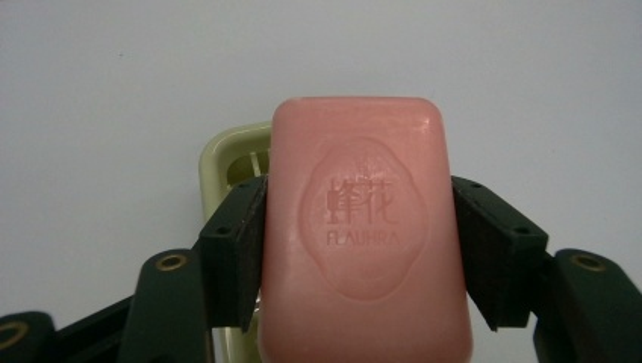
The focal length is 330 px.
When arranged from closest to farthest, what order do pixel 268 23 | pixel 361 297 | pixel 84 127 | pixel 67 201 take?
pixel 361 297, pixel 67 201, pixel 84 127, pixel 268 23

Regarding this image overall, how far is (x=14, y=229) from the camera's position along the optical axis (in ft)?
0.532

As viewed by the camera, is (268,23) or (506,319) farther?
(268,23)

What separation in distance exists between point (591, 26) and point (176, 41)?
12.68 inches

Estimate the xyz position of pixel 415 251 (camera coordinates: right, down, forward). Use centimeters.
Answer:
(2.1, 1.6, 7.4)

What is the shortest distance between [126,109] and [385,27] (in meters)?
0.190

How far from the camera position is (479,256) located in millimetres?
76

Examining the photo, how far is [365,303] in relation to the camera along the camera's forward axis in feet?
0.228

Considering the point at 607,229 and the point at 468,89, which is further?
the point at 468,89

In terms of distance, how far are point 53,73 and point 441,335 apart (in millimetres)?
269

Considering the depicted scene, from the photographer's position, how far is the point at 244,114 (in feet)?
0.667

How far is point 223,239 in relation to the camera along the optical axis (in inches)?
2.56

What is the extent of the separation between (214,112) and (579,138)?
9.03 inches

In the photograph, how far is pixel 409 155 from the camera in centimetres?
8.0

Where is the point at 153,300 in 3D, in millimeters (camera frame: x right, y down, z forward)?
(-28, 20, 55)

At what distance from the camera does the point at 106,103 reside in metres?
0.203

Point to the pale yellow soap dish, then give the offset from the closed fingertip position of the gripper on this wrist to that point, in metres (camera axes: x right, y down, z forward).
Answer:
(227, 162), offset (-0.054, -0.017, 0.043)

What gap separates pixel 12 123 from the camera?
0.193m
